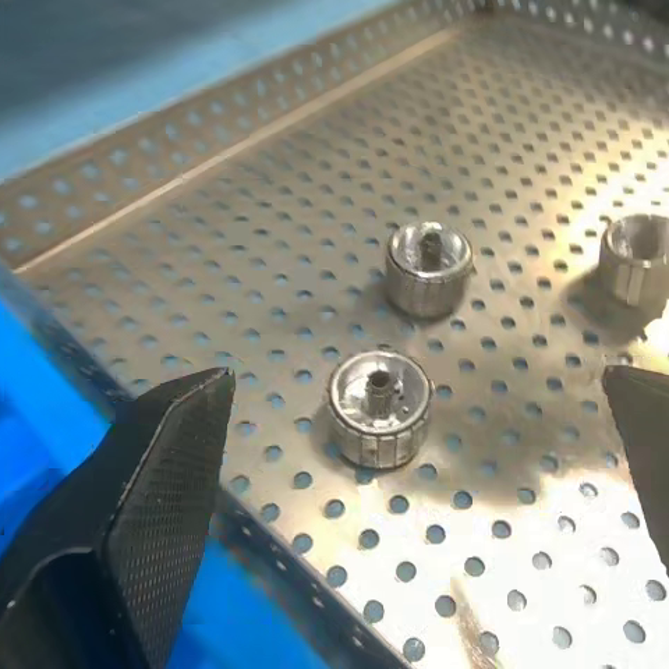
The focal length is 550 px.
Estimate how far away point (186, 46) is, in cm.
39.1
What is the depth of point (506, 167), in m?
0.298
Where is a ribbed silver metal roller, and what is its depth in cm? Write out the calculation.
Pixel: (378, 390)
Edges: (379, 351), (379, 467)
Apparent size = 467 - 351 = 116 px
True size ≈ 3.9 cm
Distance = focal length * true size / apparent size = 550 * 3.9 / 116 = 18.5 cm
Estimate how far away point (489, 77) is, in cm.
36.1
